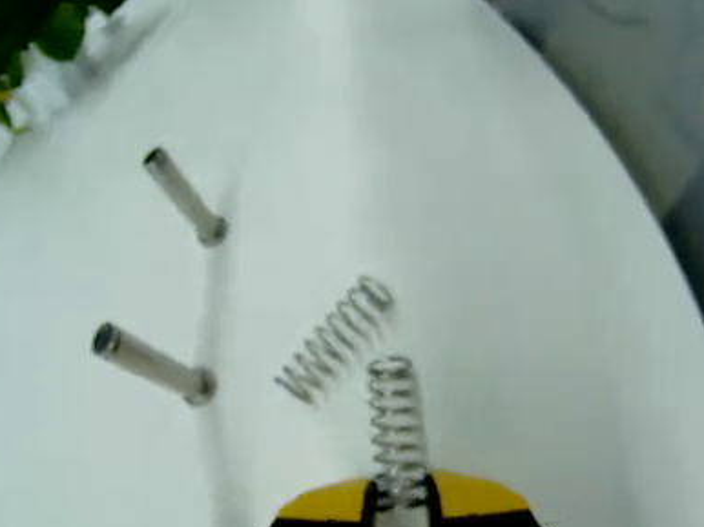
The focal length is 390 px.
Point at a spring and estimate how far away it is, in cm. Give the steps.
Location: (393, 420)
Endpoints: (373, 434), (424, 430)
Size in pixels = √((424 - 373)² + (434 - 430)²) = 51 px
Actual size ≈ 1.7 cm
Distance = focal length · actual size / size in pixels = 390 · 1.7 / 51 = 13.0 cm
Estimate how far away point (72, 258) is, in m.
0.20
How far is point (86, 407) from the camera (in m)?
0.15
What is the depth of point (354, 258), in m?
0.16
